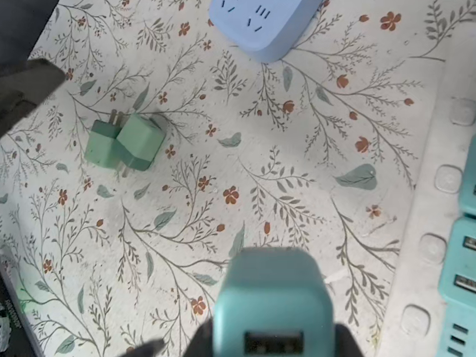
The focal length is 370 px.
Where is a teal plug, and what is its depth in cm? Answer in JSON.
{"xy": [141, 136], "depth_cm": 39.0}
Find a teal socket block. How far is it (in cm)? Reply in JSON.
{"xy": [274, 331], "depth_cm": 7.8}
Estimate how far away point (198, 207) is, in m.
0.36
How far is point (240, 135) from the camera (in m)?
0.36
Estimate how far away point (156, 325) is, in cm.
35.5
